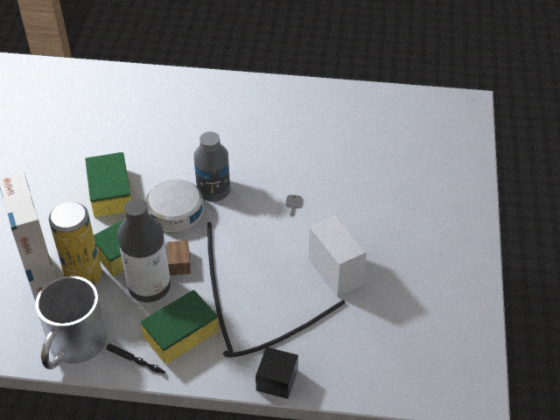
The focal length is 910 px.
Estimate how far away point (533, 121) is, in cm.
250.8
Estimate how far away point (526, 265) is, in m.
2.170
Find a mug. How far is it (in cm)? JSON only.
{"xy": [66, 309], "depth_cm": 125.5}
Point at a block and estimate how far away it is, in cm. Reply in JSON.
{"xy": [178, 257], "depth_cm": 131.3}
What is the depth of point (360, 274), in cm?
128.9
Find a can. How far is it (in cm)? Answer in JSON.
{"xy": [75, 241], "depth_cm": 122.8}
